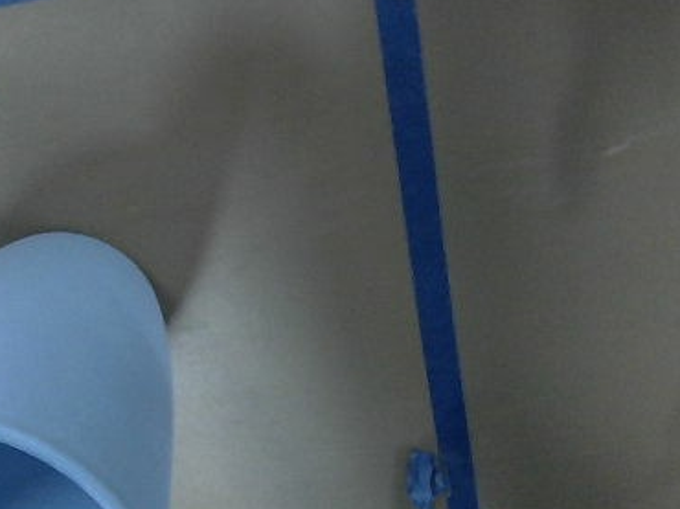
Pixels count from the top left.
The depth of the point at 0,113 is 0.21m.
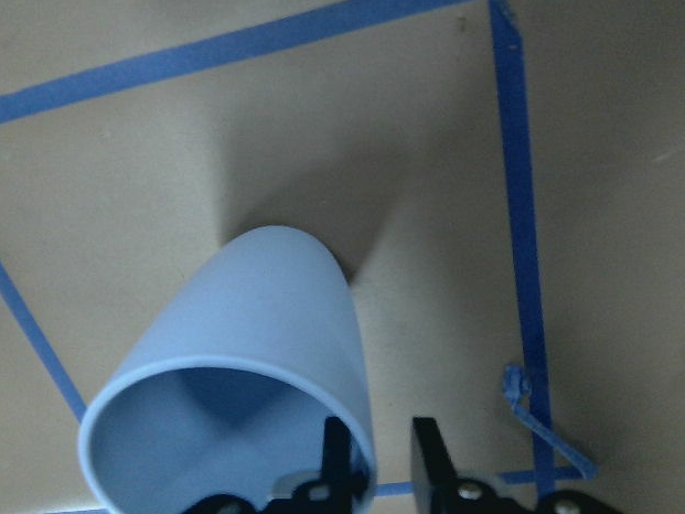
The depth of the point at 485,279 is 0.22m.
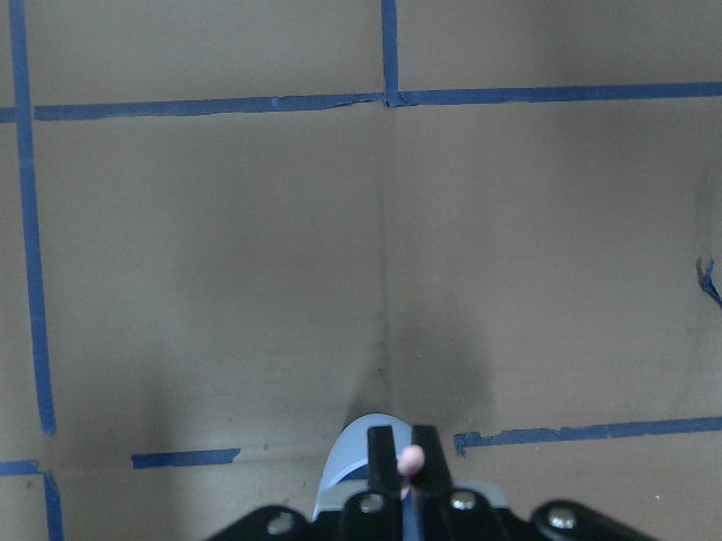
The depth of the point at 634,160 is 0.36m.
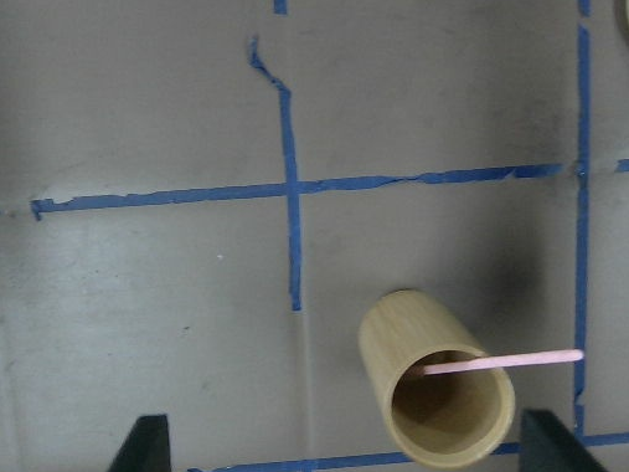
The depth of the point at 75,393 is 0.48m.
